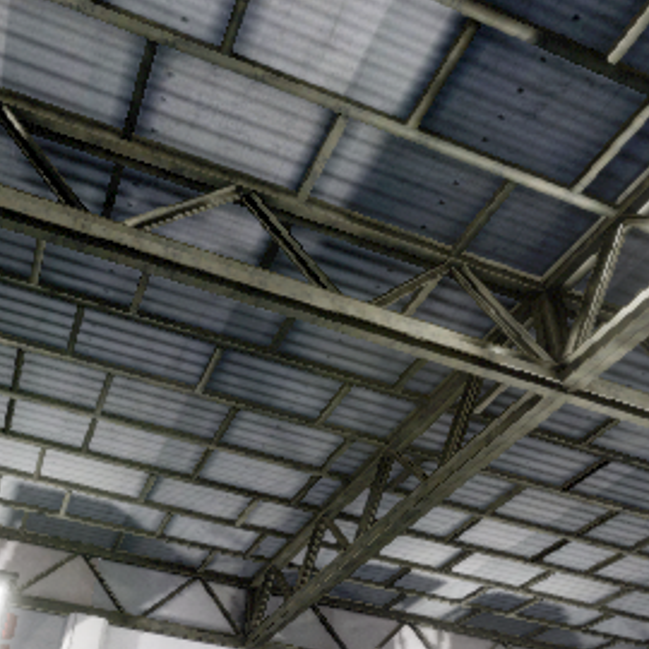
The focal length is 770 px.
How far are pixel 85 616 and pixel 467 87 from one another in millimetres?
8850

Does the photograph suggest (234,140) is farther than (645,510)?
No

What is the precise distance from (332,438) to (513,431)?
278 cm

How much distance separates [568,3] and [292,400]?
4.71 metres

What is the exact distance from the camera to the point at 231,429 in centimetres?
894

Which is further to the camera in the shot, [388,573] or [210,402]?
[388,573]

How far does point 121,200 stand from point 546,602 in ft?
32.3

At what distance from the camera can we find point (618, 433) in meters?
8.82

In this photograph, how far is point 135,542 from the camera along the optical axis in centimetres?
1134

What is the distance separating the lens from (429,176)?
6.23m

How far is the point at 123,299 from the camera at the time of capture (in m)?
7.31

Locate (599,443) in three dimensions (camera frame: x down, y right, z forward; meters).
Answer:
(1.41, 3.12, 8.97)

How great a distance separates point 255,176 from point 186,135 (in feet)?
2.07

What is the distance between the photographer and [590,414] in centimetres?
855

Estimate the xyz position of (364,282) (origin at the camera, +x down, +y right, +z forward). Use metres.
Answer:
(-0.34, 0.33, 7.10)

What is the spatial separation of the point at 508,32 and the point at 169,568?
9.41 meters

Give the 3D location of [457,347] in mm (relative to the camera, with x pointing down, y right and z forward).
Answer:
(211, 1008, 6045)

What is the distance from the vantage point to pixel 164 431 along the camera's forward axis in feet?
29.2

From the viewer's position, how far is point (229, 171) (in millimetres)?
6186

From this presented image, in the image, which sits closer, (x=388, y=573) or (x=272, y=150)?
(x=272, y=150)

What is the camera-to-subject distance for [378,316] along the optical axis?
5886mm

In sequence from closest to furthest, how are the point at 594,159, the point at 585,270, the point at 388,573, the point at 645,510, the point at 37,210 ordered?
the point at 37,210, the point at 594,159, the point at 585,270, the point at 645,510, the point at 388,573

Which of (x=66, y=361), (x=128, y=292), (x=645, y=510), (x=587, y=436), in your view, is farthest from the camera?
(x=645, y=510)
